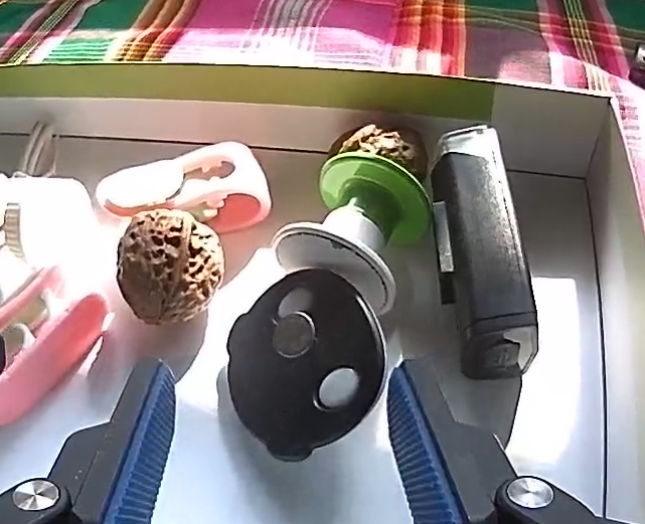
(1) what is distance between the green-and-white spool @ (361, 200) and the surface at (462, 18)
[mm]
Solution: Around 147 millimeters.
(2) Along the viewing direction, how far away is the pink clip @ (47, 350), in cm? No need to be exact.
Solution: Close to 15 centimeters.
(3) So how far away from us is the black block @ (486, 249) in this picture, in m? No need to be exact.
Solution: Roughly 0.15 meters from the viewpoint.
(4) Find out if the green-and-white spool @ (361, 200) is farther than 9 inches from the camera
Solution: No.
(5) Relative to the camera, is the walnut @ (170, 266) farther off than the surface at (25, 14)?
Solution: No.
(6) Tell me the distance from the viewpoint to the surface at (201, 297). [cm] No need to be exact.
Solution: It's 16 centimeters away.
